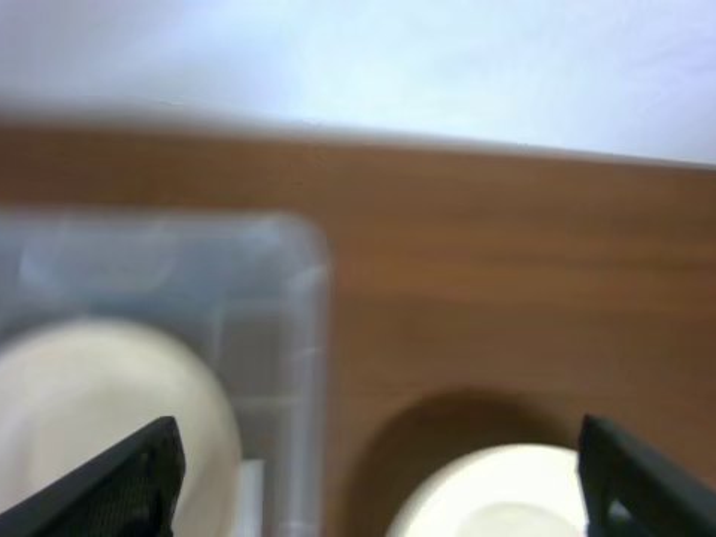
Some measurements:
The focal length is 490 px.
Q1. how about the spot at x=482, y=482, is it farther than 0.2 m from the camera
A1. Yes

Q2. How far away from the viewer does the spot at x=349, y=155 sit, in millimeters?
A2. 435 mm.

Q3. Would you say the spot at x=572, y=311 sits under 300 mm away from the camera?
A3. No

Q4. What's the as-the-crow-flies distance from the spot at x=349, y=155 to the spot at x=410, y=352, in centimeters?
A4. I get 18.3 cm.

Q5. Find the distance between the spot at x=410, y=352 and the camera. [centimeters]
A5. The camera is 38.2 cm from the spot at x=410, y=352.

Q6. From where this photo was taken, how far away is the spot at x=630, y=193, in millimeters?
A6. It's 432 mm away.

